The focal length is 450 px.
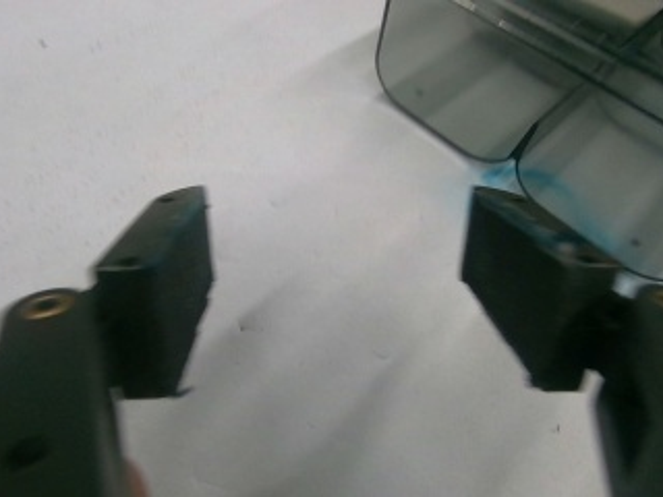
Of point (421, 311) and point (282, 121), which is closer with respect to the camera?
point (421, 311)

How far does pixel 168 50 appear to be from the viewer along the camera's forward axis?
169 millimetres

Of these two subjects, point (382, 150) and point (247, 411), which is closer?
point (247, 411)

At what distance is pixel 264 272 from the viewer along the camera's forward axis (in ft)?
0.411

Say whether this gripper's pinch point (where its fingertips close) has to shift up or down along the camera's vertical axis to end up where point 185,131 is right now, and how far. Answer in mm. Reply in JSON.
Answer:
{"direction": "up", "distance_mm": 35}

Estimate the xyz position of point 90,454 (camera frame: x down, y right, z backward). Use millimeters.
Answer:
(22, -26, -47)

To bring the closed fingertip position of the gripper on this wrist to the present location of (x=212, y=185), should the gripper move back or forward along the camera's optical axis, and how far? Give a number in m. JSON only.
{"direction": "forward", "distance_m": 0.031}

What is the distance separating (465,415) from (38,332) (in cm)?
9.4

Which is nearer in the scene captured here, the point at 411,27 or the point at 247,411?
the point at 247,411

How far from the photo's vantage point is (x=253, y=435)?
103 millimetres

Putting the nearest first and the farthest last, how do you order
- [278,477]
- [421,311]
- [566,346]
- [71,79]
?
[566,346] < [278,477] < [421,311] < [71,79]

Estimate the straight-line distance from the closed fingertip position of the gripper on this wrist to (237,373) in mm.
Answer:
43

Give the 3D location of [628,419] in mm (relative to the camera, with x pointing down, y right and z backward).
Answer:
(24, 42, -65)

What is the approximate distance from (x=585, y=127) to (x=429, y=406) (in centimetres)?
12.8

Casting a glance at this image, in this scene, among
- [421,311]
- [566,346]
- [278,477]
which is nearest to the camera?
[566,346]

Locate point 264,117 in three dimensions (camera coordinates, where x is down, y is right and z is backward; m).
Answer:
(-0.046, -0.024, -0.156)

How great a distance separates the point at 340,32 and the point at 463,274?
130 mm

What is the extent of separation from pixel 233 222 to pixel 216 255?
0.012 metres

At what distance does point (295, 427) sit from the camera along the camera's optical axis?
0.105 metres

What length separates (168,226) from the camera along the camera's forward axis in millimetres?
80

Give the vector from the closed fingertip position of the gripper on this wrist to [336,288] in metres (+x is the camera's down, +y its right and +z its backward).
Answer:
(0.016, 0.001, -0.018)

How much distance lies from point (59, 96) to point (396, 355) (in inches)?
5.51

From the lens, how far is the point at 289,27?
0.185m

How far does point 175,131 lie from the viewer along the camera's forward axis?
0.485 feet

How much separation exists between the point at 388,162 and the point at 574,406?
89 millimetres

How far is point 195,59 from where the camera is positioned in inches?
6.63

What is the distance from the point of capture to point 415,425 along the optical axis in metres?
0.109
